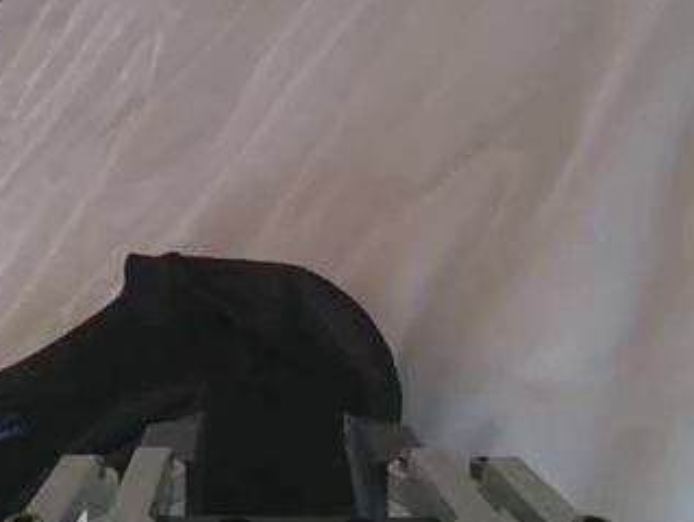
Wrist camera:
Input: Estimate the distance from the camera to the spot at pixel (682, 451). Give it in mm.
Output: 229 mm
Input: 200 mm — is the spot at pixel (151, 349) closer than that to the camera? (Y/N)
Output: N
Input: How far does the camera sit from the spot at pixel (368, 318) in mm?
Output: 302 mm
